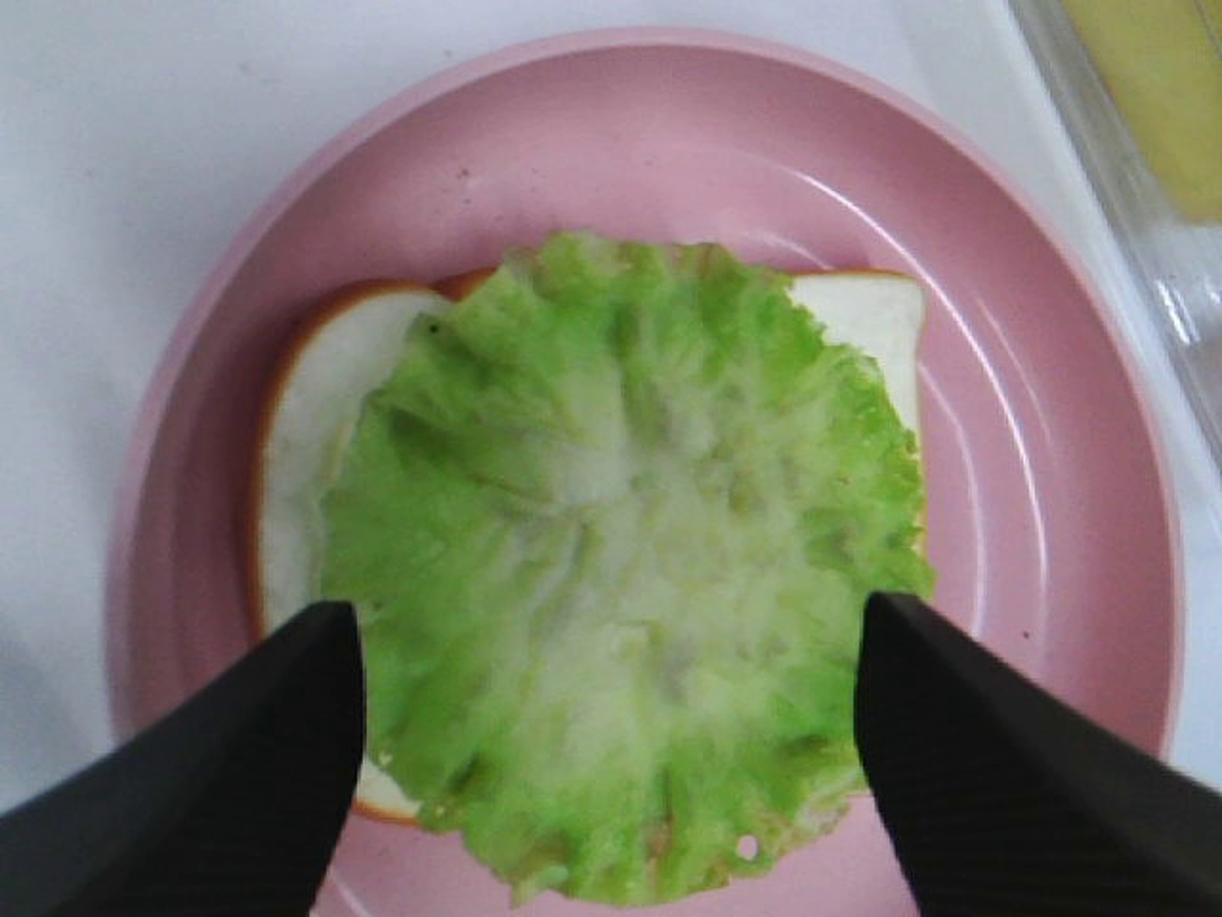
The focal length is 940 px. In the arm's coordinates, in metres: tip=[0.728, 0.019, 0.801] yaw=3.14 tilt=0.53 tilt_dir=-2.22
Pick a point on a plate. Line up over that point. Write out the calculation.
Plate: at (659, 134)
Spot straight below the gripper: (519, 614)
Gap right in the picture ≈ 0.032 m
Gap up in the picture ≈ 0.092 m
Picture right, in the arm's axes = (cos(yaw), sin(yaw)) = (cos(3.14), sin(3.14)) = (-1.000, 0.002)
Picture up, in the arm's axes = (-sin(yaw), cos(yaw)) = (-0.002, -1.000)
Move = gap right × picture right + gap up × picture up = 0.032 × (-1.000, 0.002) + 0.092 × (-0.002, -1.000) = (-0.032, -0.092) m
Goal = tip + move = (0.728, 0.019) + (-0.032, -0.092) = (0.696, -0.073) m
Length of the move = √((-0.032)² + (-0.092)²) = 0.097 m
Lined up already (within 0.02 m)? 0.097 ≥ 0.02, so no
